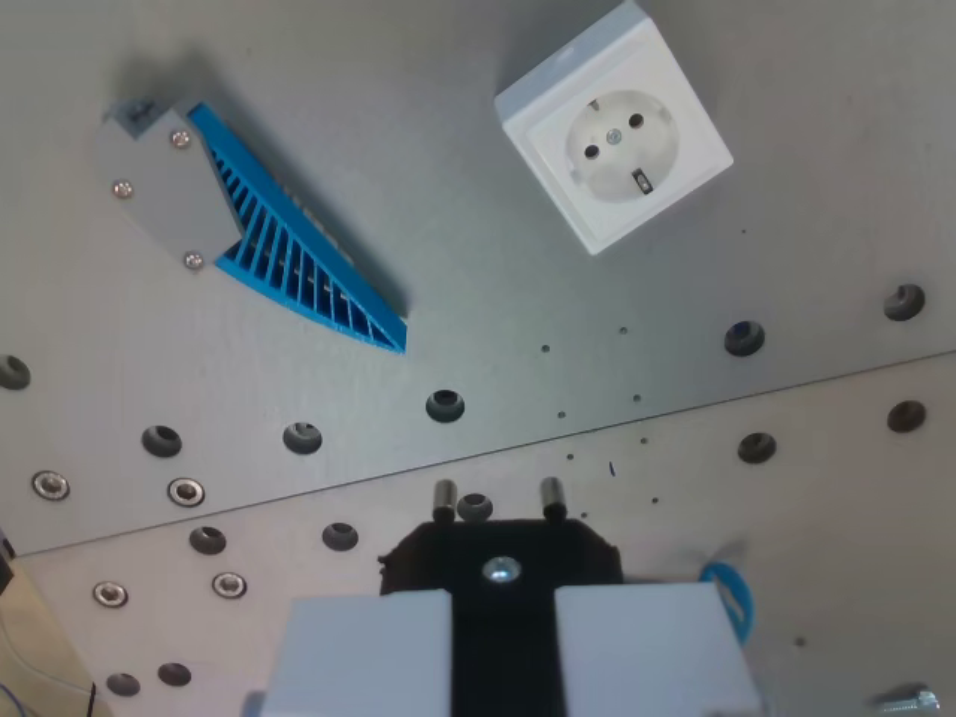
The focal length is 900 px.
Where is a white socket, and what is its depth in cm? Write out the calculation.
Position in the image: (605, 120)
Opposite edges: (561, 50), (665, 206)
Size in pixels = sqrt((665 - 561)**2 + (206 - 50)**2) = 187 px
True size ~ 7.0 cm
Depth = focal length * true size / size in pixels = 900 * 7.0 / 187 = 33.7 cm
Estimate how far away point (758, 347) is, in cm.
41.3
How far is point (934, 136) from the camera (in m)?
0.372
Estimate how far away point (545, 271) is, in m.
0.393
